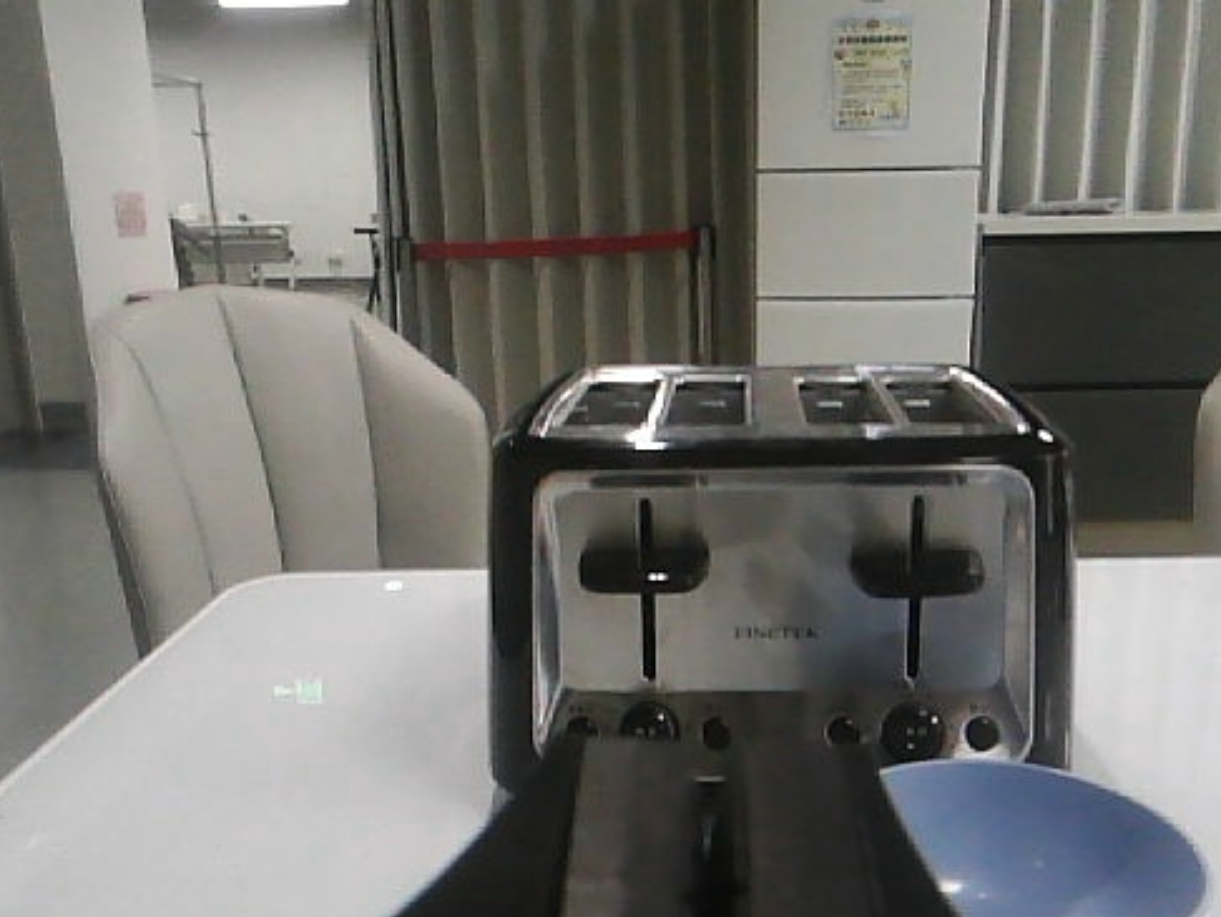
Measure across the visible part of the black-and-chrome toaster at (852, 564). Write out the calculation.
Physical size ~ 24.7 cm
Edge pixels: (492, 579), (1072, 556)
Size in pixels = sqrt((1072 - 492)**2 + (579 - 556)**2) = 580 px
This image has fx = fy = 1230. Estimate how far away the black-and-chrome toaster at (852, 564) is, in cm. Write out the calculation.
Distance from the camera = focal length * physical size / size in pixels = 1230 * 24.7 / 580 = 52.4 cm
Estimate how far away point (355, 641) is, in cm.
79.4
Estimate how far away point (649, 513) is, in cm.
52.3
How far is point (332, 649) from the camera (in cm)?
78.4
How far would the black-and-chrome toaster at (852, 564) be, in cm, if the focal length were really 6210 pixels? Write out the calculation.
Distance from the camera = focal length * physical size / size in pixels = 6210 * 24.7 / 580 = 264.5 cm
